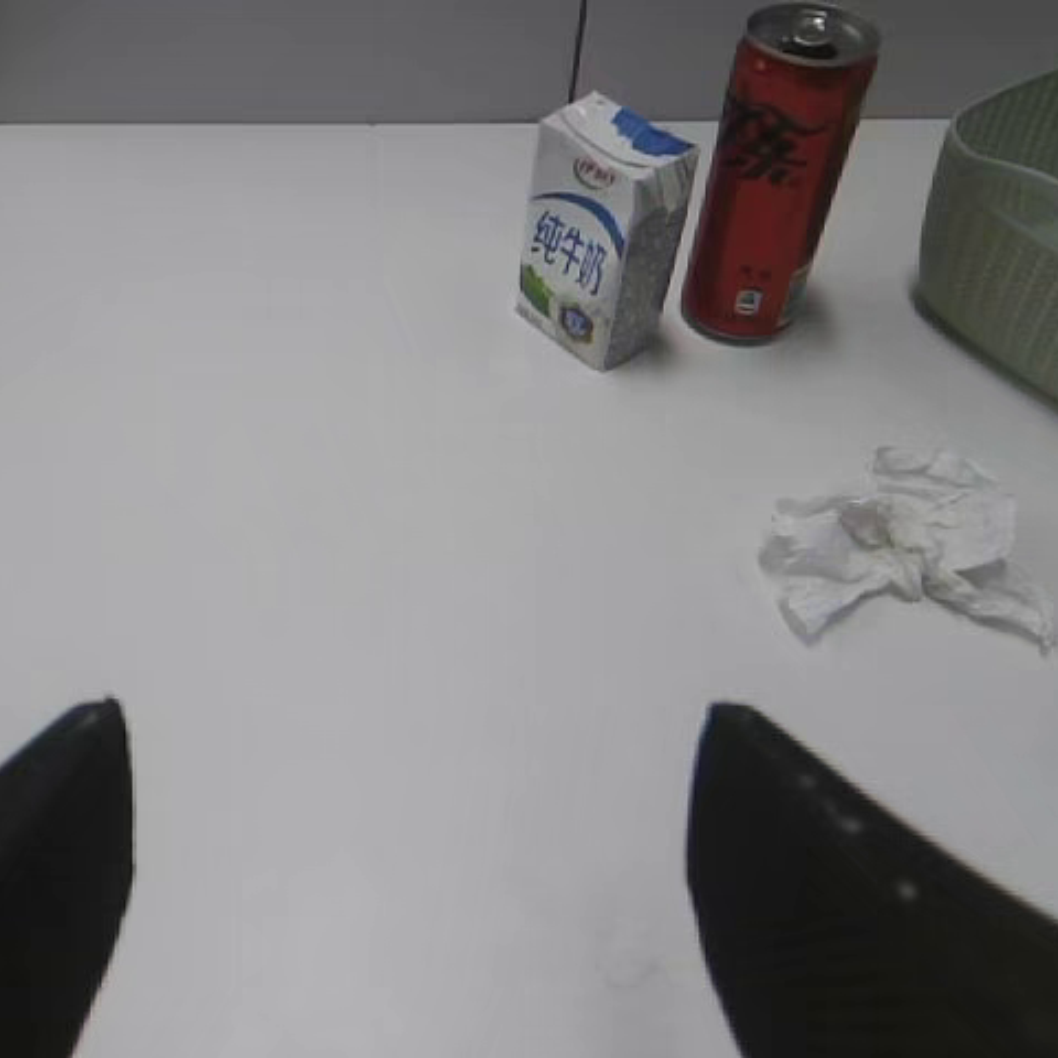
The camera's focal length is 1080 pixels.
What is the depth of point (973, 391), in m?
0.510
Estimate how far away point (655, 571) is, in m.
0.435
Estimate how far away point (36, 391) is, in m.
0.508
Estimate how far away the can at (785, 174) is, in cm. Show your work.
Real size ≈ 5.3 cm
Edge pixels: (716, 152), (833, 190)
Apparent size = √((833 − 716)² + (190 − 152)²) = 123 px
Distance = focal length × real size / apparent size = 1080 × 5.3 / 123 = 46.5 cm
